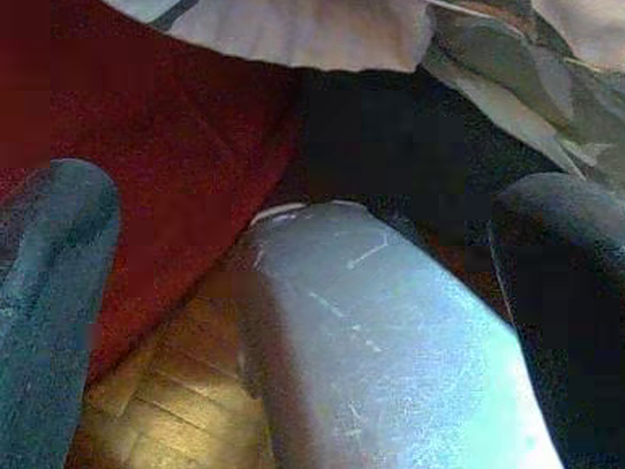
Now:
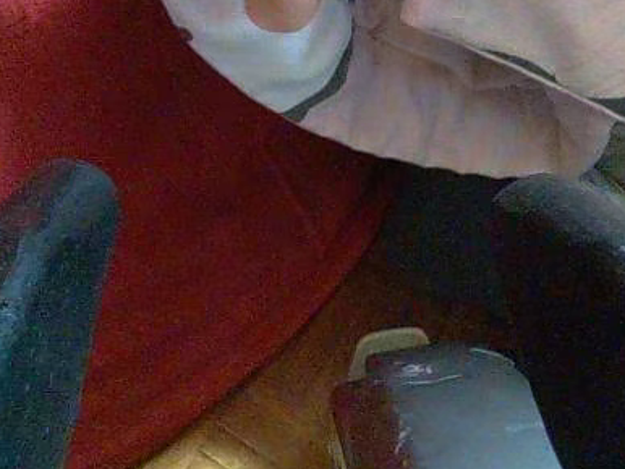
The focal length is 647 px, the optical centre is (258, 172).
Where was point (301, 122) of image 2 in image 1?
[169, 30]
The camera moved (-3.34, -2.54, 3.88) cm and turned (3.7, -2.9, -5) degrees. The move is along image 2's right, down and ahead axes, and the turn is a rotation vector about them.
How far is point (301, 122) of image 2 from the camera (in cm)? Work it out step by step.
Same point in image 1: (169, 30)
Lens distortion: small
With the camera's turn undone = (169, 30) rotated by (-3.7, 2.9, 5) degrees = (214, 68)
Parallax in x = 214 - 301 = -87 px
Pixels from centre = 214 - 258 = -44 px
Depth = (focal length * move right - pixels from centre * move ahead) / parallax = (647 * (-3.34) - (-44) * 3.88) / (-87) = (-2160.98 - (-170.72)) / (-87) = -1990.26 / (-87) = 22.9 cm
